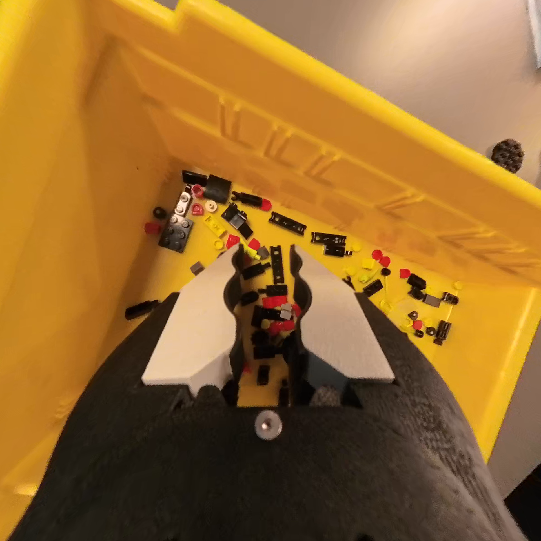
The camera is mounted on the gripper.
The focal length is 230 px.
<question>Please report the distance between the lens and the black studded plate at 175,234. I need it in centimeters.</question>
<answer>15.6 centimeters.</answer>
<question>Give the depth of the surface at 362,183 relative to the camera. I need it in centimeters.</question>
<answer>10.8 centimeters.</answer>
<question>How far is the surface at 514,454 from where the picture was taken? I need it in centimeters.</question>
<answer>23.3 centimeters.</answer>
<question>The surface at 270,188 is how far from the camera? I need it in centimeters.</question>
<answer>14.9 centimeters.</answer>
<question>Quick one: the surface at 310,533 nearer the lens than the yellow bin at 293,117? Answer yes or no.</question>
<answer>Yes.</answer>
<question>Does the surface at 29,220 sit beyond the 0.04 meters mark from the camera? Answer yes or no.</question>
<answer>Yes.</answer>
